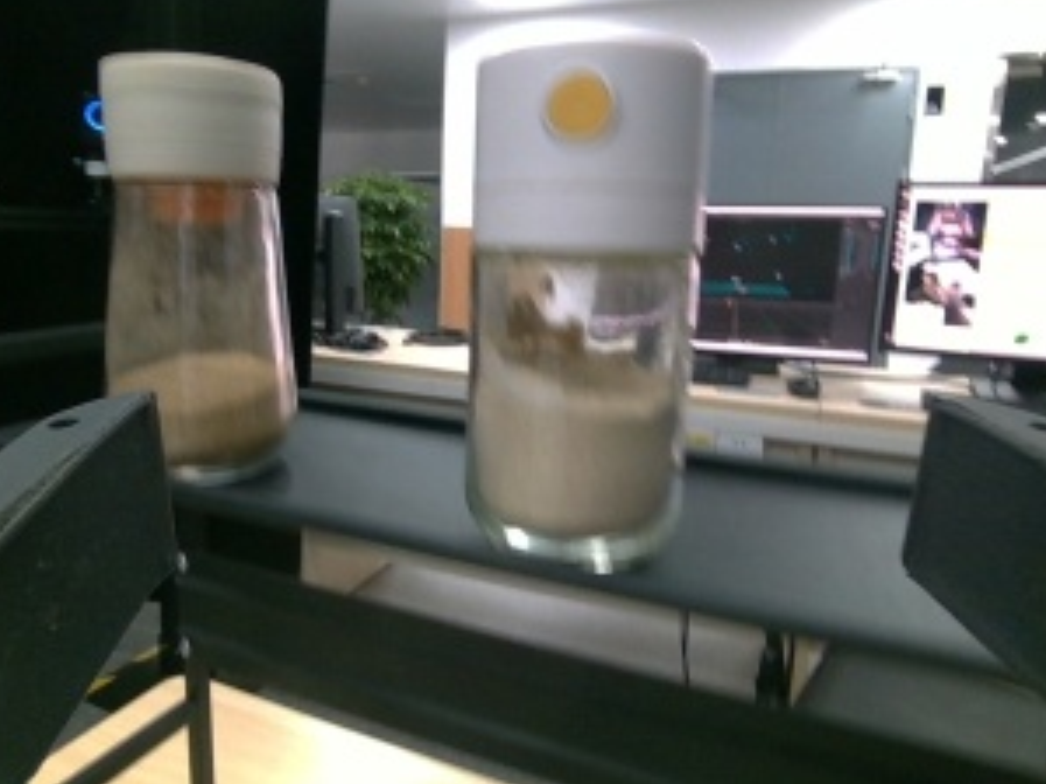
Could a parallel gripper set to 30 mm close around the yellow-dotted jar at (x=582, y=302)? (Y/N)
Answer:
N
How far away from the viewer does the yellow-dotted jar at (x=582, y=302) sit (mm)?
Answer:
190 mm
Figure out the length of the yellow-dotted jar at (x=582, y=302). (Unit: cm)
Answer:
13.1 cm
